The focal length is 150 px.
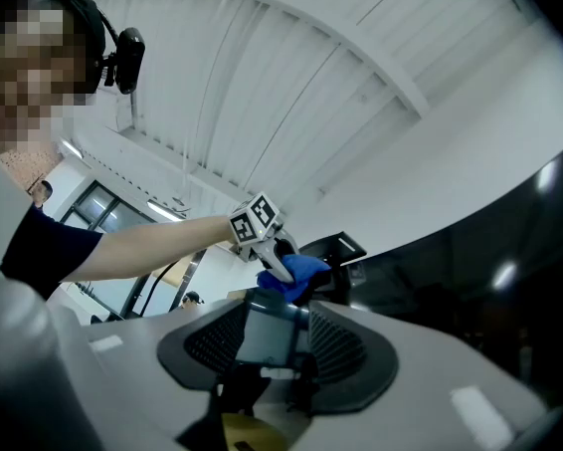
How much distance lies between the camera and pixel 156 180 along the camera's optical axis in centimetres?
205.3

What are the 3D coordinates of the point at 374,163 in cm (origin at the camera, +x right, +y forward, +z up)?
(69.6, 98.8, 46.3)

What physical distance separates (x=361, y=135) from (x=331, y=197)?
1.929ft

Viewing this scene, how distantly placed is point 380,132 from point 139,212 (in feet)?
14.204

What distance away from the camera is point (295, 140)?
3.996 feet

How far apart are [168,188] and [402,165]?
299.1cm

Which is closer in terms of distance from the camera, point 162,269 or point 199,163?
point 199,163

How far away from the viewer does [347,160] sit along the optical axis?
1.244 m

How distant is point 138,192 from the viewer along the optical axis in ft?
7.891

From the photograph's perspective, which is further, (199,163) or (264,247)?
(199,163)

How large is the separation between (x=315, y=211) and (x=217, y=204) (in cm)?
151.1

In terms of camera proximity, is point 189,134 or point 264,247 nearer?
point 264,247

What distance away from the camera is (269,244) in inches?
11.98

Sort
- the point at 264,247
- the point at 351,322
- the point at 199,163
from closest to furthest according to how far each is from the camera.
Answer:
the point at 351,322 < the point at 264,247 < the point at 199,163

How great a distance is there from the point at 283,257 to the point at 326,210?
1.065 m

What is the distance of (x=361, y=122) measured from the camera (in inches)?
38.40

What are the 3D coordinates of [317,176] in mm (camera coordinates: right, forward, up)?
(363, 1450, 487)

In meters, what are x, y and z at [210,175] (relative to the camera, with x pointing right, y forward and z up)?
(-0.849, 1.658, 0.601)

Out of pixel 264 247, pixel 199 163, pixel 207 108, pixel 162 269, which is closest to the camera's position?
pixel 264 247

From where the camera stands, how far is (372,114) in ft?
2.963

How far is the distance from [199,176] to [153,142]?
82.4cm

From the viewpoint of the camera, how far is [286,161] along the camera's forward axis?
1.400 m

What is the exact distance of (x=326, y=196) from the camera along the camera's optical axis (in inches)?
55.86
